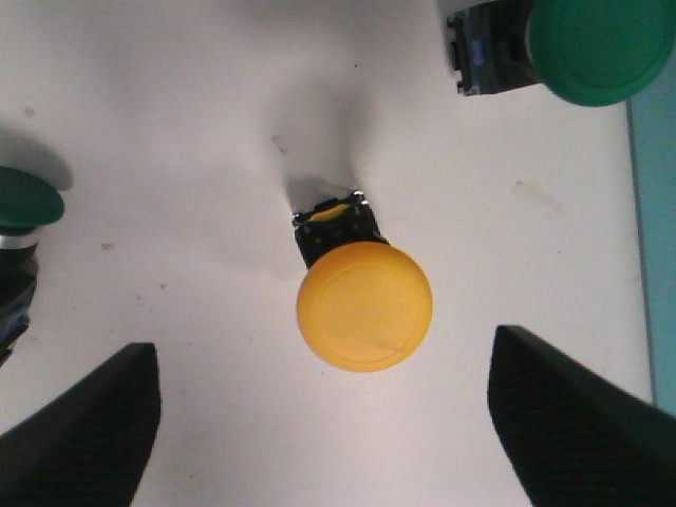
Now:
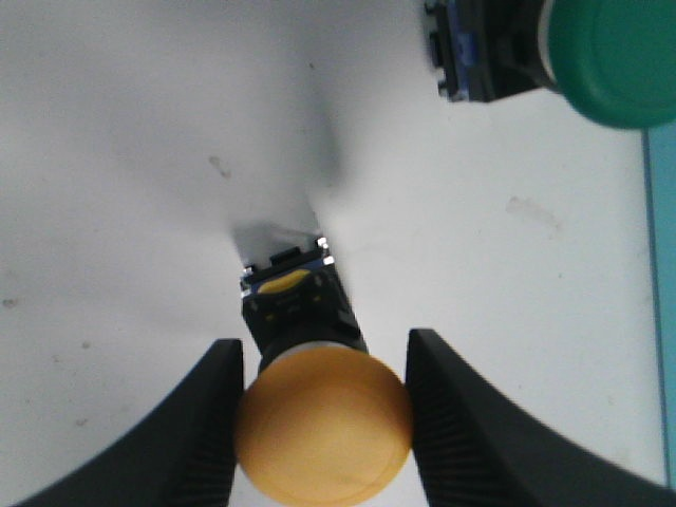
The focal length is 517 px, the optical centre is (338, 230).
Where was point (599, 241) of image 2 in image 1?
[593, 223]
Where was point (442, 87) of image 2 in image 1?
[459, 86]
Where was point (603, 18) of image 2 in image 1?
[567, 22]
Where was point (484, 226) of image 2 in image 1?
[493, 204]
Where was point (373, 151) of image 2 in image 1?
[402, 136]
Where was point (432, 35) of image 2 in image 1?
[452, 43]
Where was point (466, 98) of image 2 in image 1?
[477, 92]
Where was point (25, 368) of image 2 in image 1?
[115, 298]
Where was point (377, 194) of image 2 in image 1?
[404, 172]
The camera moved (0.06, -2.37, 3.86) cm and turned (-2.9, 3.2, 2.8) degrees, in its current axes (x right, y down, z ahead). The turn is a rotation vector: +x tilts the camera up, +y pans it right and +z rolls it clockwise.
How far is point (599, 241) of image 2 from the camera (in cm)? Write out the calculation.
Match in image 1: (593, 223)
Lens distortion: small
Without the rotation = (593, 223) rotated by (2.9, -3.2, -2.8) degrees = (557, 186)
Shift in y = 186 - 241 = -55 px
Pixels from centre = 186 - 230 = -44 px
Depth = (focal length · move down - pixels from centre · move ahead) / shift = (517 · (-2.37) - (-44) · 3.86) / (-55) = (-1225.29 - (-169.84)) / (-55) = -1055.45 / (-55) = 19.2 cm
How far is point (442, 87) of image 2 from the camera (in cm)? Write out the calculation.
Match in image 1: (459, 86)
Lens distortion: small
Without the rotation = (459, 86) rotated by (2.9, -3.2, -2.8) degrees = (423, 54)
Shift in y = 54 - 87 = -33 px
Pixels from centre = 54 - 230 = -176 px
Depth = (focal length · move down - pixels from centre · move ahead) / shift = (517 · (-2.37) - (-176) · 3.86) / (-33) = (-1225.29 - (-679.36)) / (-33) = -545.93 / (-33) = 16.5 cm
